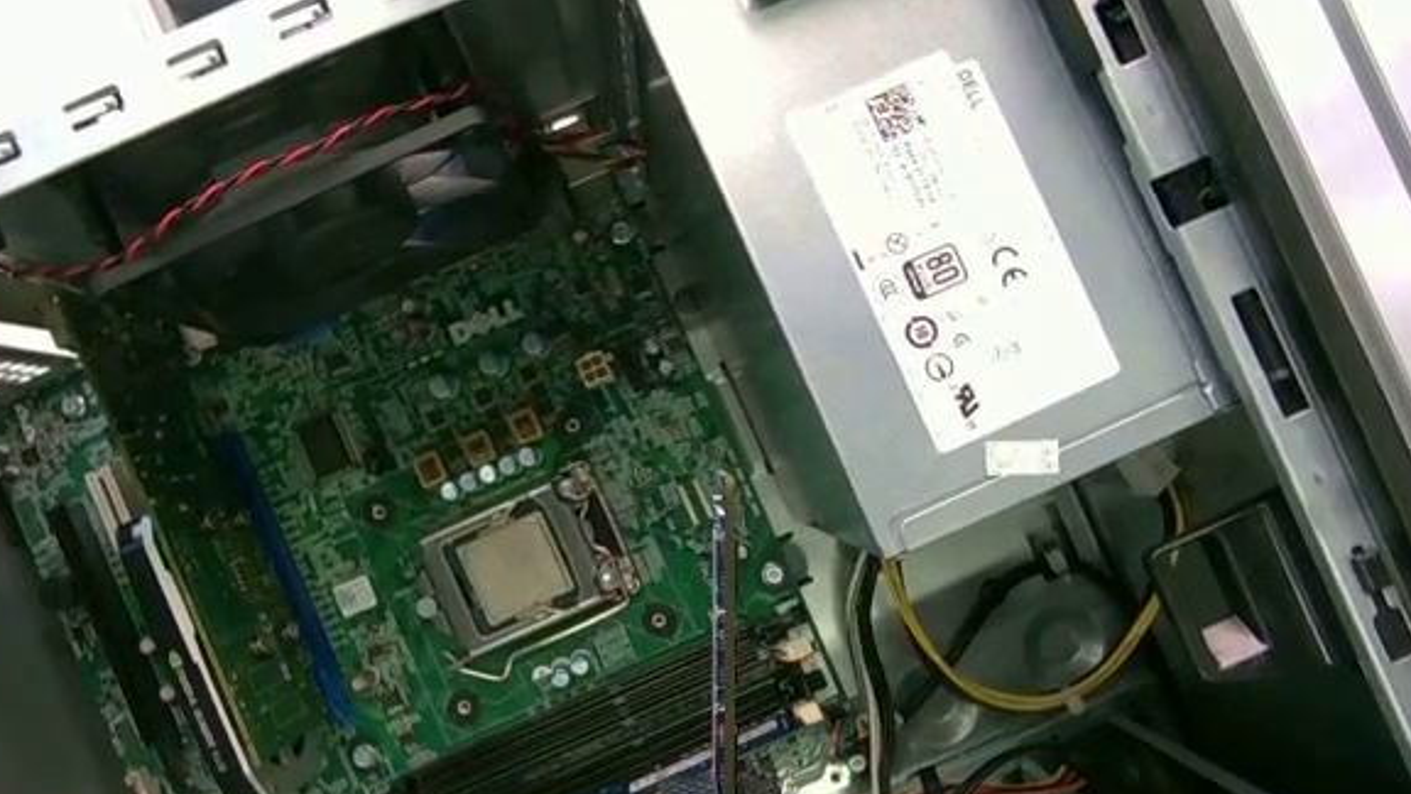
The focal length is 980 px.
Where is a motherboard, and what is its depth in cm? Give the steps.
Position in the image: (378, 564)
Edge pixels: (82, 665), (740, 456)
Size in pixels = sqrt((740 - 82)^2 + (665 - 456)^2) = 690 px
True size ≈ 24.4 cm
Distance = focal length * true size / size in pixels = 980 * 24.4 / 690 = 34.7 cm
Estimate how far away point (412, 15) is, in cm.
19.1
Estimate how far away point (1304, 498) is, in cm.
19.4
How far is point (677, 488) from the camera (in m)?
0.344
